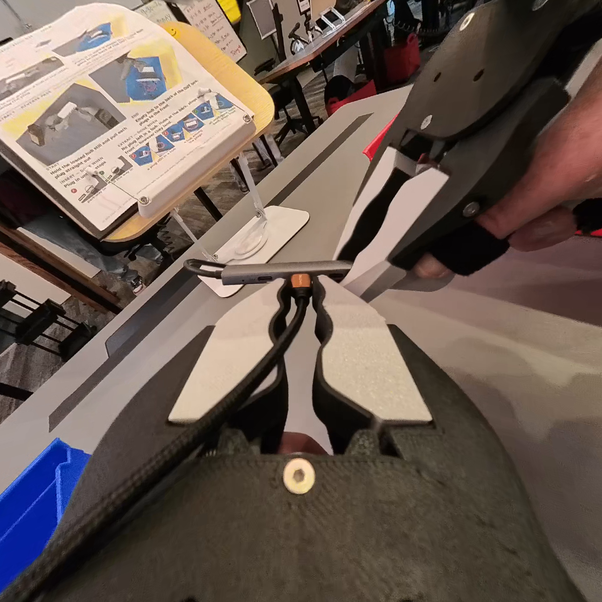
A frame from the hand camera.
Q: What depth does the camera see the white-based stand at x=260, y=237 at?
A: 48.1 centimeters
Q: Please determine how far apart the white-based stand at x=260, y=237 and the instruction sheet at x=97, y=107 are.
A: 28.4 centimeters
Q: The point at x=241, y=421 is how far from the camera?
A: 6.5 centimeters
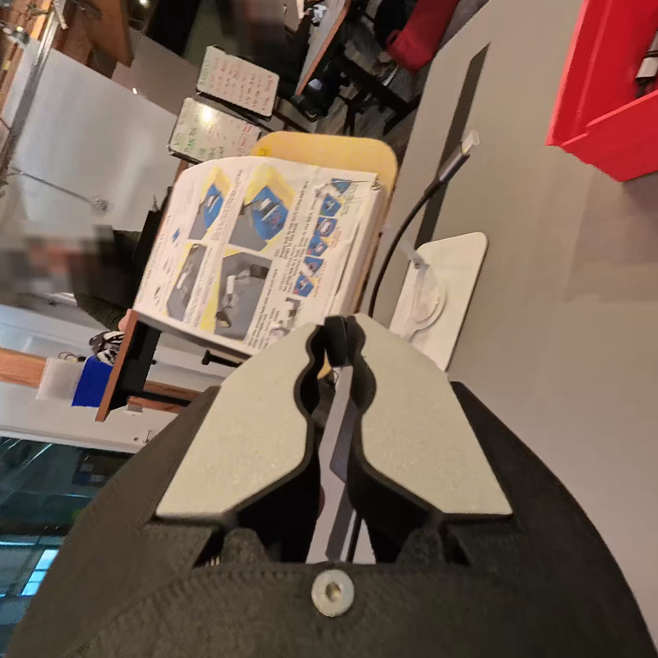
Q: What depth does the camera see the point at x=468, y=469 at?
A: 6.8 centimeters
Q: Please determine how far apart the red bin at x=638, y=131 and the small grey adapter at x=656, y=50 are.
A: 13.9 centimeters
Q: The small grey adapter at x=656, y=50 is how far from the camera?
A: 34.8 centimeters
